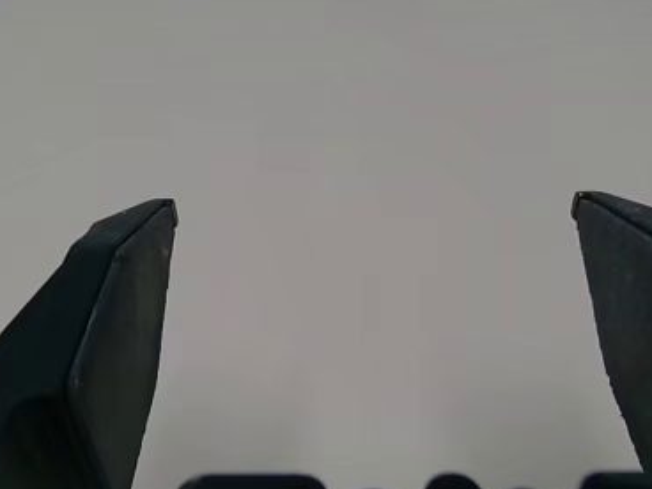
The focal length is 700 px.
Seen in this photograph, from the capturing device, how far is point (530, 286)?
22.9 centimetres

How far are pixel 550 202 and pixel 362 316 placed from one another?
0.091 metres

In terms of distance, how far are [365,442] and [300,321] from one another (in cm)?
4.6

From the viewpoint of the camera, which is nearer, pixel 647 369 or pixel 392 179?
pixel 647 369

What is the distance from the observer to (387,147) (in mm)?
290

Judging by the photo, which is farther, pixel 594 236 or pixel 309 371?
pixel 309 371

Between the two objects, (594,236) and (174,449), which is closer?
(594,236)

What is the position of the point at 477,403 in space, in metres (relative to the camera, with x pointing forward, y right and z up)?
(0.195, 0.042, -0.043)

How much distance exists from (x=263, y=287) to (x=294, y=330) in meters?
0.022

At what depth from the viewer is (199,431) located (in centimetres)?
19.1

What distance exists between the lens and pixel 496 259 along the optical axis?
9.42 inches

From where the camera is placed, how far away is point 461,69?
339 mm

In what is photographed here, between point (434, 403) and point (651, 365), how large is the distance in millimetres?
101

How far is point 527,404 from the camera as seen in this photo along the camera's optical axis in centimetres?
19.5

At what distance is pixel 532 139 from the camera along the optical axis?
0.960 feet

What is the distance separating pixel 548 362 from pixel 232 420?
0.300 ft

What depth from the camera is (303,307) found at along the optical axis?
223mm

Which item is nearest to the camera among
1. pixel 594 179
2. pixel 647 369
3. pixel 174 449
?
pixel 647 369

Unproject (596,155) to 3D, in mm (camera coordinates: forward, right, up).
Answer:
(283, 110, 37)

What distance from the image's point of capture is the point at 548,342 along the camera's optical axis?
0.211 m

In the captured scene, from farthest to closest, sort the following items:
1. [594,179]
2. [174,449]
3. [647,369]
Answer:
[594,179]
[174,449]
[647,369]

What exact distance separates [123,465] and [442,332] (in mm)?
135

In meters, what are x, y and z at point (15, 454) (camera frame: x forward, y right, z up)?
(0.077, -0.033, -0.023)
